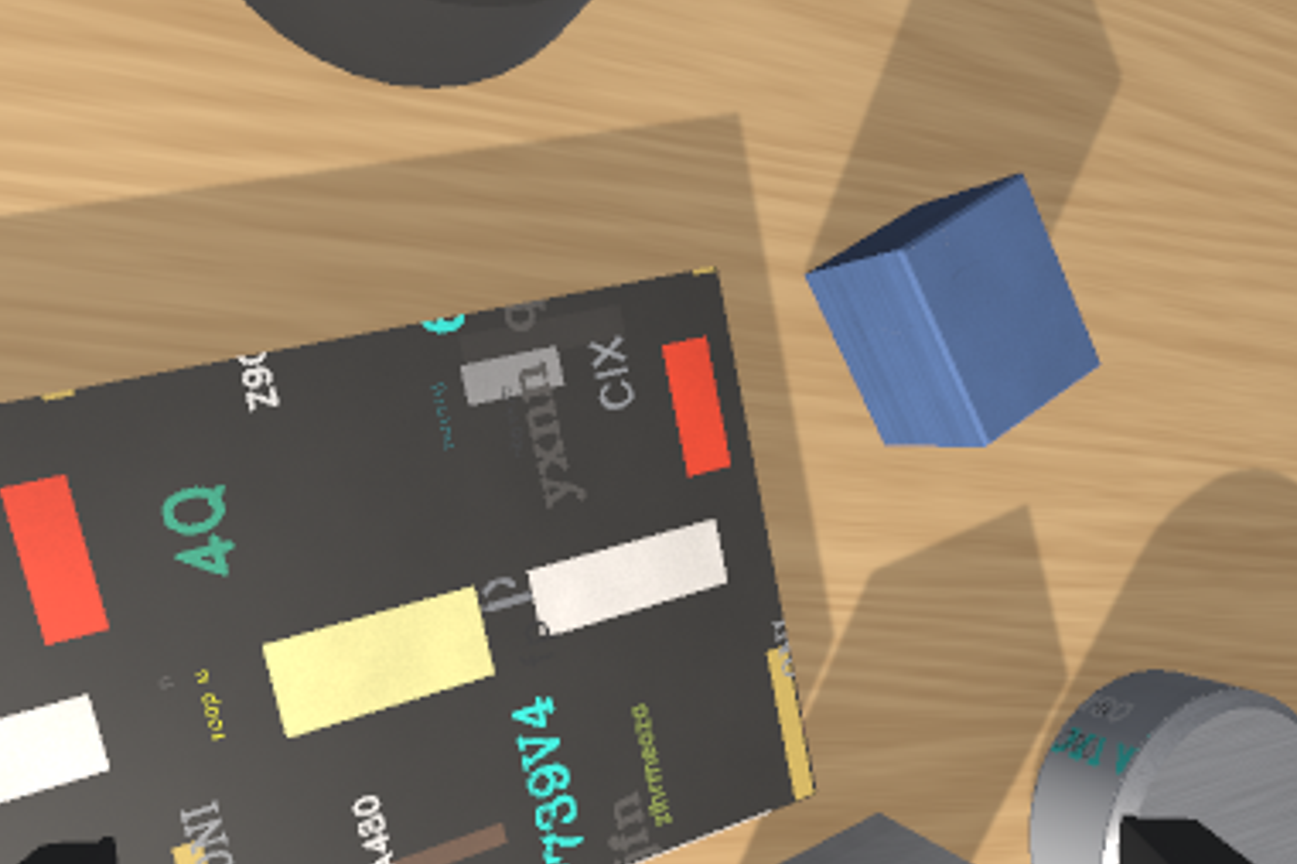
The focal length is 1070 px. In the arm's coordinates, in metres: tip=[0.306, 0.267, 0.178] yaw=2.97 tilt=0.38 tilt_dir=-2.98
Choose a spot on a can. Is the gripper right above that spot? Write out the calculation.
Can: pixel (1179, 770)
Spot straight below the gripper: (420, 655)
Offset right in the image ≈ 0.195 m
Offset up in the image ≈ -0.046 m
Image right, in the arm's axes = (cos(yaw), sin(yaw)) = (cos(2.97), sin(2.97)) = (-0.985, 0.171)
Image up, in the arm's axes = (-sin(yaw), cos(yaw)) = (-0.171, -0.985)
Move = offset right × image right + offset up × image up = 0.195 × (-0.985, 0.171) + (-0.046) × (-0.171, -0.985) = (-0.184, 0.079) m
New position = tip + move = (0.306, 0.267) + (-0.184, 0.079) = (0.122, 0.346) m
Length of the move = √((-0.184)² + 0.079²) = 0.200 m
Lined up (within 0.02 m)? 0.200 ≥ 0.02, so no
